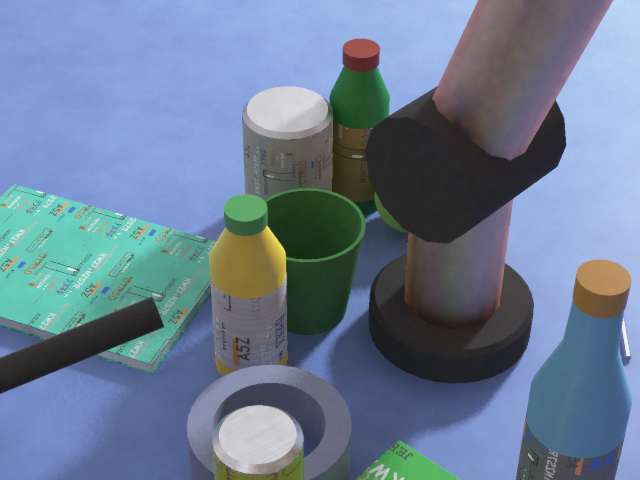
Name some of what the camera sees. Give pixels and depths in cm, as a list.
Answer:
- bottle (248, 289): 90.5 cm
- can (287, 141): 102.8 cm

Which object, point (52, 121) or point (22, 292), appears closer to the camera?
point (22, 292)

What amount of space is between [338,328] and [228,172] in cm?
22.4

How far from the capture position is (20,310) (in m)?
1.01

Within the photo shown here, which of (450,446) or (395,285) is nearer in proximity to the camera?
(450,446)

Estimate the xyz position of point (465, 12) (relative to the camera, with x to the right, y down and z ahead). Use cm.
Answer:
(15.5, -24.3, 138.9)

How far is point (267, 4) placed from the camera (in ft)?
4.59

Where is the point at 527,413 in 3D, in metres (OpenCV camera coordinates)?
(0.125, 0.105, 0.785)

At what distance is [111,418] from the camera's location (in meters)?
0.94

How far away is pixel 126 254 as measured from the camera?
106.4cm

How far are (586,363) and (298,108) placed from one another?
1.312 ft

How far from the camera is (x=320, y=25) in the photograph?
4.483 ft

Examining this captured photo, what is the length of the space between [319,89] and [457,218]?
44.0 cm

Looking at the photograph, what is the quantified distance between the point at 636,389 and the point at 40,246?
0.49 metres

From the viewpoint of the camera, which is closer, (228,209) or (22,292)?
(228,209)

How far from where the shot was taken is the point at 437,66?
1.31 meters

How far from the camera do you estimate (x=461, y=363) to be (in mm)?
951

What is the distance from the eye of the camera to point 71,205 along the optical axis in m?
1.11
